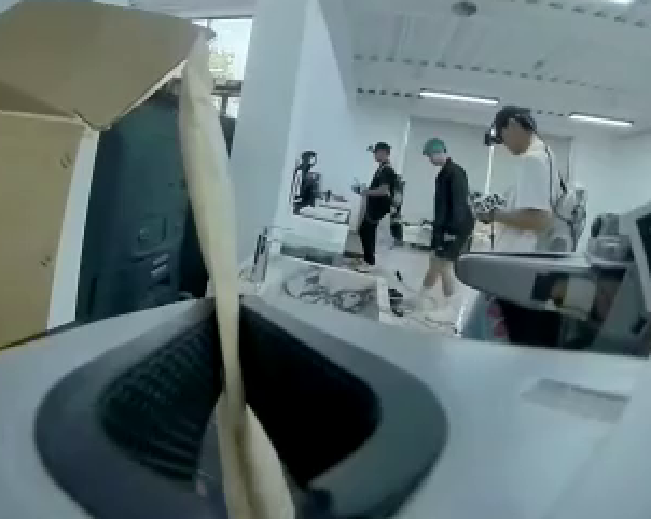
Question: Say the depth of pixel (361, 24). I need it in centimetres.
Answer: 305.1 centimetres

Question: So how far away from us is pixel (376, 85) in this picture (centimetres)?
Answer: 419.5 centimetres

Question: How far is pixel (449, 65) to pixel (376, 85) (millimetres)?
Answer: 1045 millimetres

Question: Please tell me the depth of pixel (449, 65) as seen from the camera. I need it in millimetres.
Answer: 3993 millimetres

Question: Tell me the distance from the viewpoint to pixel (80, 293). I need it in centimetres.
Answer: 76.2 centimetres

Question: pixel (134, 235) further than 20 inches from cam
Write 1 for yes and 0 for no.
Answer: 1

